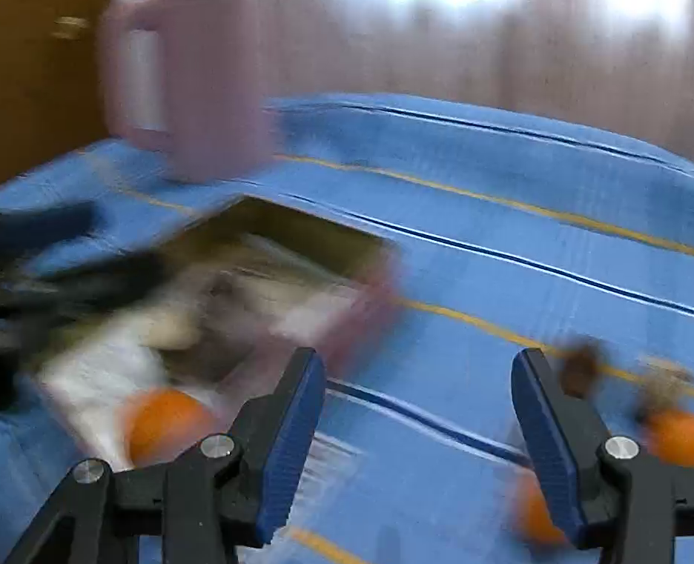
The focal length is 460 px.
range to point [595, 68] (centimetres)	134.6
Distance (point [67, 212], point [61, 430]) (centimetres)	12.3
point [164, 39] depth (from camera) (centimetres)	39.5
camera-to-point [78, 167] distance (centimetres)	48.0
